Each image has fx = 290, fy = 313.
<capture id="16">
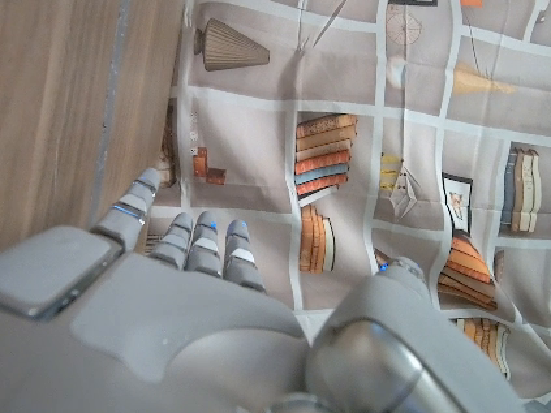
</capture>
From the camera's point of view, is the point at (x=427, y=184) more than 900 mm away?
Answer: no
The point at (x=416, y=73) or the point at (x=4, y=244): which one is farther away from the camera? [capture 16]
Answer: the point at (x=416, y=73)
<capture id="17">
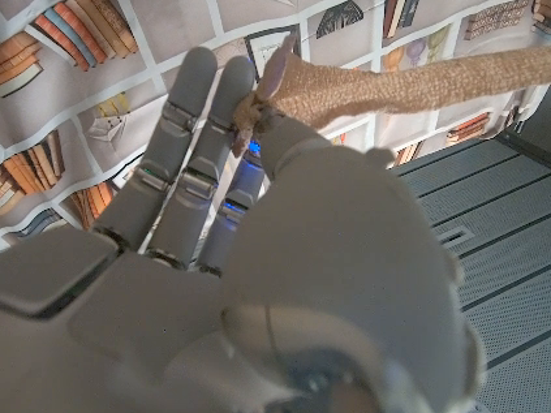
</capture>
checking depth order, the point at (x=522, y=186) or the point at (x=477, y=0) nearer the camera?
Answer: the point at (x=477, y=0)
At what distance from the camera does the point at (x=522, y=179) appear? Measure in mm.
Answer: 1883 mm
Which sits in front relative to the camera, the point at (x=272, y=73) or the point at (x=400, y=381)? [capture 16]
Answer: the point at (x=400, y=381)
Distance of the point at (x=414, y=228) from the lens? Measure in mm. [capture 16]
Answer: 580 mm
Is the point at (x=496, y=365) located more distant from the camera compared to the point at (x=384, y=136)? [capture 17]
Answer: yes
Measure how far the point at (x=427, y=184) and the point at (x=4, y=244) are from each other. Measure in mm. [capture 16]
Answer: 605 mm
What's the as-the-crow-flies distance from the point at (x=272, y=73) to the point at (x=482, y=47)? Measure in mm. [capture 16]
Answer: 402 mm
